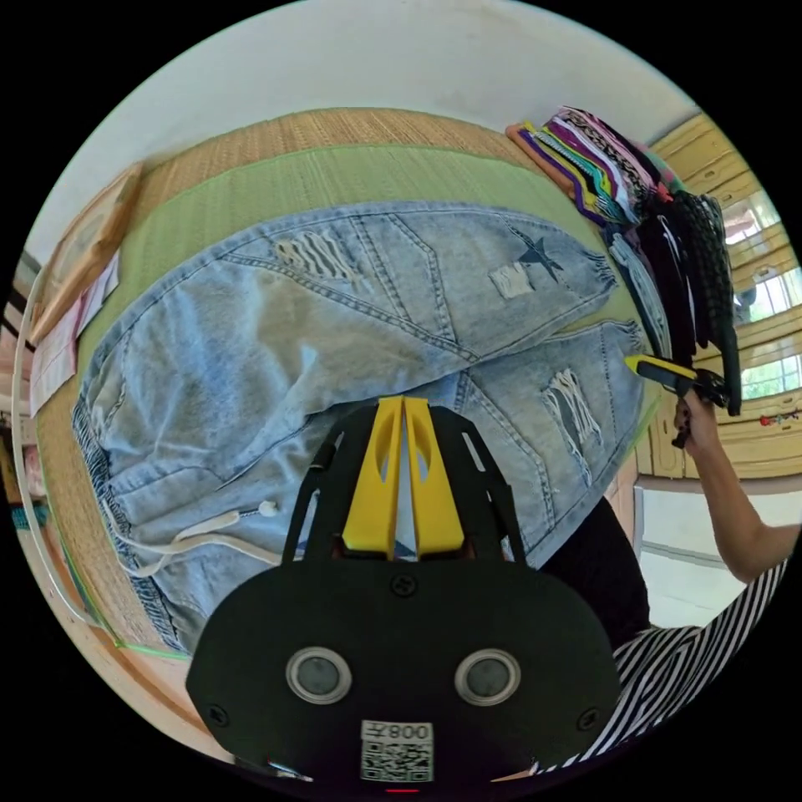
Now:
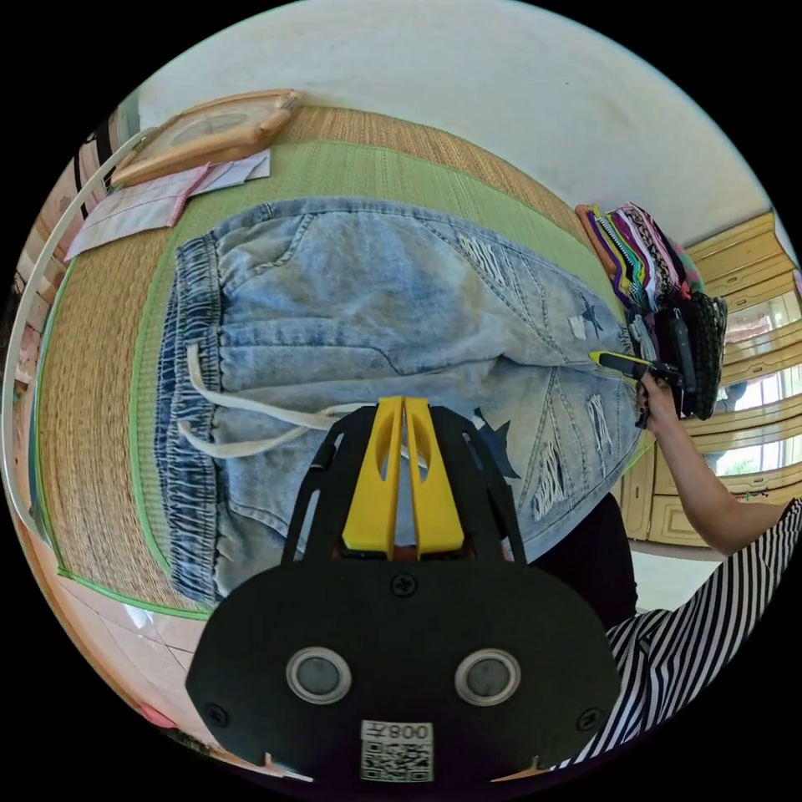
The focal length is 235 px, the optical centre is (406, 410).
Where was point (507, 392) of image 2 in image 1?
hidden
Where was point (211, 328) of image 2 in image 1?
[105, 484]
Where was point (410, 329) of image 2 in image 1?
[208, 434]
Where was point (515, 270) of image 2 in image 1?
[375, 243]
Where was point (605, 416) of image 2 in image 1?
[584, 394]
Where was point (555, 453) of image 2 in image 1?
hidden
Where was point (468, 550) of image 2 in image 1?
on the gripper
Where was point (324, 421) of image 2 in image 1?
[176, 545]
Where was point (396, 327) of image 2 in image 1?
[198, 434]
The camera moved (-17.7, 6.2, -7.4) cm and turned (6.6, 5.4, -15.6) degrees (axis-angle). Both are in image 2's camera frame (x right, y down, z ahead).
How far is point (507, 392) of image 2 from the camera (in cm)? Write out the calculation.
Same point in image 1: hidden, so can't triangulate
Estimated depth ~ 25.5 cm
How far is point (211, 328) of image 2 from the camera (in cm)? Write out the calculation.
Same point in image 1: (105, 484)
Lens distortion: too large to triangulate
Estimated depth ~ 14.3 cm
